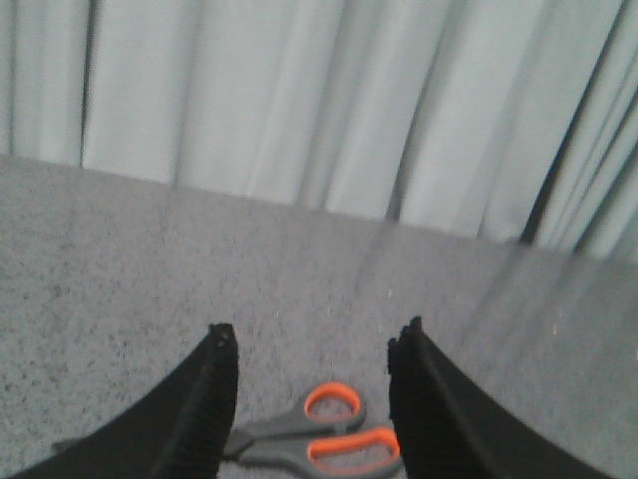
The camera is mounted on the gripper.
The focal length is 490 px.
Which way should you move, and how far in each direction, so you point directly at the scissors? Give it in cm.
left: 1.4, down: 16.1

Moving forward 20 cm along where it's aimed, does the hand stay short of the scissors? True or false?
False

